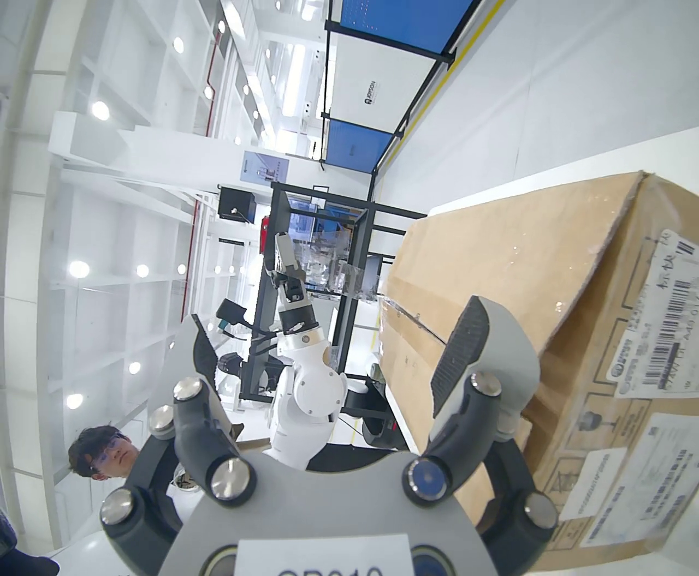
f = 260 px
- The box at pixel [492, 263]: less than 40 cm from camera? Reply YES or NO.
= YES
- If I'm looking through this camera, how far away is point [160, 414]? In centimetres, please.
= 7.7
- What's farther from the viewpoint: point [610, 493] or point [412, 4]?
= point [412, 4]
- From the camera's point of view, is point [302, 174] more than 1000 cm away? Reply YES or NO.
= NO
